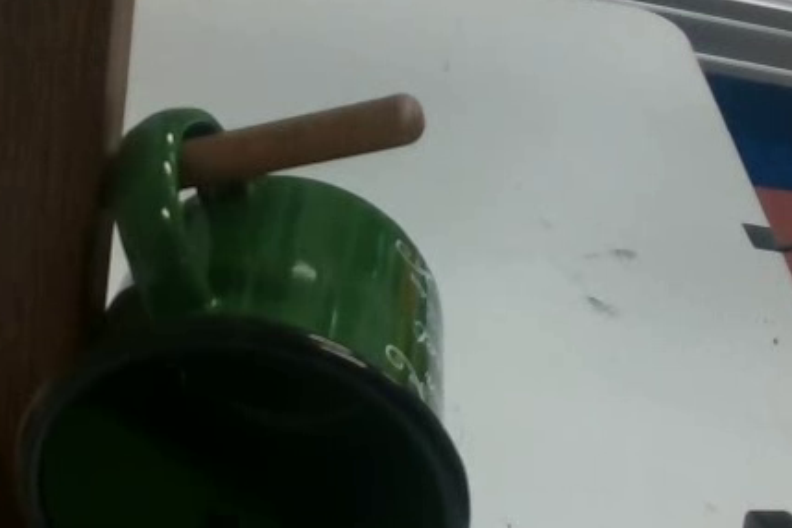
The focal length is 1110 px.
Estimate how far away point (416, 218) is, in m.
0.467
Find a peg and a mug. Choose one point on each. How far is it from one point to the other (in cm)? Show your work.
Peg: pixel (298, 141), depth ≈ 20.5 cm
Mug: pixel (244, 495), depth ≈ 26.4 cm
Gap across the image ≈ 7.5 cm
Depth gap = 26.4 - 20.5 = 5.9 cm
Distance = sqrt(gap across the image^2 + depth gap^2) = sqrt(7.5^2 + 5.9^2) = 9.5 cm
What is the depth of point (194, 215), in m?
0.221
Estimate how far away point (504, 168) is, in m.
0.506
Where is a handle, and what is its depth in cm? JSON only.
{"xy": [157, 202], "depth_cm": 20.5}
